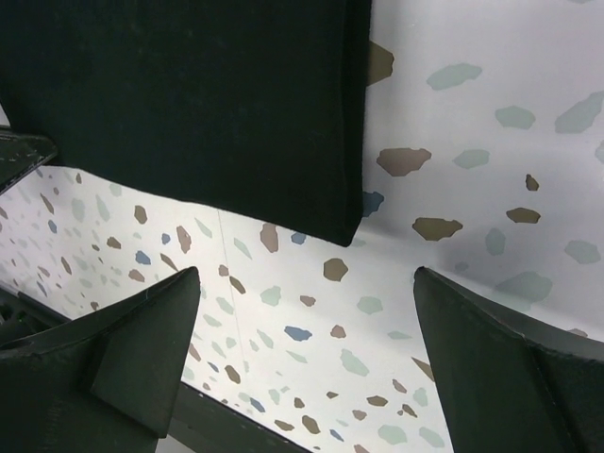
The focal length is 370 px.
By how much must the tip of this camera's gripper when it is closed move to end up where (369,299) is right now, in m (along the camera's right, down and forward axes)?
(0.031, 0.015, 0.035)

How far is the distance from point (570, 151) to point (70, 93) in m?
0.242

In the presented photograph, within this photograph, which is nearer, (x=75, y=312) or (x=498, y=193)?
(x=498, y=193)

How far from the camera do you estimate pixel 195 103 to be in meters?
0.166

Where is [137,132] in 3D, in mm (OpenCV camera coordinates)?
(-91, -53, 195)

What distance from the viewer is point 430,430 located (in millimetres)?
206

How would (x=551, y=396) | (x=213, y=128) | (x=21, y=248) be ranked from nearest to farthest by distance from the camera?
(x=551, y=396) < (x=213, y=128) < (x=21, y=248)

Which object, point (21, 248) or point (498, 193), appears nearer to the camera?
point (498, 193)

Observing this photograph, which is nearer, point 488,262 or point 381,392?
point 488,262

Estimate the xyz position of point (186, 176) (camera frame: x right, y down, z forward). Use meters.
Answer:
(-0.064, -0.029, 0.193)

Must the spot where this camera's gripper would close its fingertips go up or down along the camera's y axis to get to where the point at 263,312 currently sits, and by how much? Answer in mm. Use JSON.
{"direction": "down", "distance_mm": 32}

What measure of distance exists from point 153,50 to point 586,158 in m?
0.172

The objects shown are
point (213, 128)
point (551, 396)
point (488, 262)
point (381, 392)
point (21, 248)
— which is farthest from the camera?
point (21, 248)

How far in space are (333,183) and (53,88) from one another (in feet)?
0.594

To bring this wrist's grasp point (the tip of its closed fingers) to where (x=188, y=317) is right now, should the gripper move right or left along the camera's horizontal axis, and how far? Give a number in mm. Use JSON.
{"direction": "left", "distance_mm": 43}

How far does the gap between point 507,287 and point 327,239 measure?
77mm

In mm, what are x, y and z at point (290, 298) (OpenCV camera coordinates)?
(-11, 38, 214)

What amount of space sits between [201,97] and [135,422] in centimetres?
12.8

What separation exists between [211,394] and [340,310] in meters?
0.190

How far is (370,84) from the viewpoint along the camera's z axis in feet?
0.446

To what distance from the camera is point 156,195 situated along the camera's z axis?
0.761ft

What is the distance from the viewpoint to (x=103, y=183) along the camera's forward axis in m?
0.255

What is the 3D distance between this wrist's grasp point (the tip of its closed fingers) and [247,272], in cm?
8.1

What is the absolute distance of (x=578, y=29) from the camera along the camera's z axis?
3.99 inches

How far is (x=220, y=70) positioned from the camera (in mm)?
151

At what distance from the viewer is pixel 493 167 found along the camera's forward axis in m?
0.128

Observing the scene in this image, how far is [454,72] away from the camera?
0.121 m
